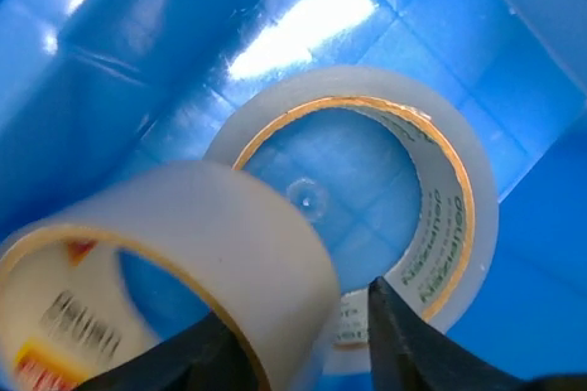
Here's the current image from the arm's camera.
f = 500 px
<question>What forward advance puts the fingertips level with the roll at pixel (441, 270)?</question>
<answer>0.017 m.</answer>
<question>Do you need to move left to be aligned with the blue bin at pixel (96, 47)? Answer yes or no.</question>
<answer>Yes.</answer>
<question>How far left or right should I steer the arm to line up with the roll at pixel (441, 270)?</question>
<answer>0.043 m to the right.</answer>
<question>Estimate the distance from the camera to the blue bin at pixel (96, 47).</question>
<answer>0.092 m.</answer>
